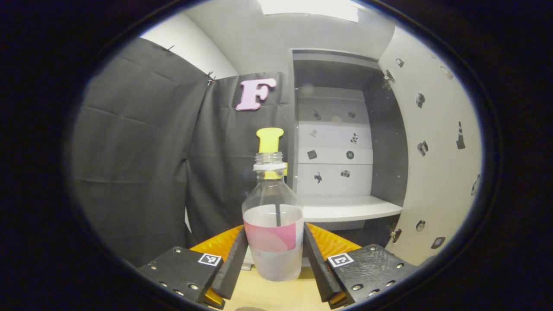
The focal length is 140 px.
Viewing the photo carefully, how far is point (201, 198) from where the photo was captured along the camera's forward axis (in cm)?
86.8

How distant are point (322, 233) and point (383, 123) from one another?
1.968ft

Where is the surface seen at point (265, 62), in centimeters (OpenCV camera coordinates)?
(-20.9, -203.1, 204.3)

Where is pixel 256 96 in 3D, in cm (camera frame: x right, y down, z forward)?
(-15.9, -53.5, 96.6)

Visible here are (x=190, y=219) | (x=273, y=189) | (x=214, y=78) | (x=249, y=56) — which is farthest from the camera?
(x=249, y=56)

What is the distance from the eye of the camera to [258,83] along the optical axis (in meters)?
0.979

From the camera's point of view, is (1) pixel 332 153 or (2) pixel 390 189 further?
(1) pixel 332 153

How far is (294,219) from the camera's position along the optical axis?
0.348ft

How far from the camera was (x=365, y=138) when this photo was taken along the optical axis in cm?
59.4

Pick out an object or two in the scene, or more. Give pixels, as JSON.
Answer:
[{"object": "pale wall", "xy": [190, 47]}, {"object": "bright ceiling light", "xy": [309, 7]}]

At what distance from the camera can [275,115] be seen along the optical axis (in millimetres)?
905

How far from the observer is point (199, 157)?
0.892 metres

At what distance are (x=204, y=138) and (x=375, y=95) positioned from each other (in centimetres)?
111.1

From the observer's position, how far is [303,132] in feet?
2.192

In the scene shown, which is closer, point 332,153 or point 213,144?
point 332,153

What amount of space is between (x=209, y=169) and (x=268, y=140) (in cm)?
47.5

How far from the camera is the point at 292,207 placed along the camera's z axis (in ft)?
0.359

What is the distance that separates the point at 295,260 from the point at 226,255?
0.254ft
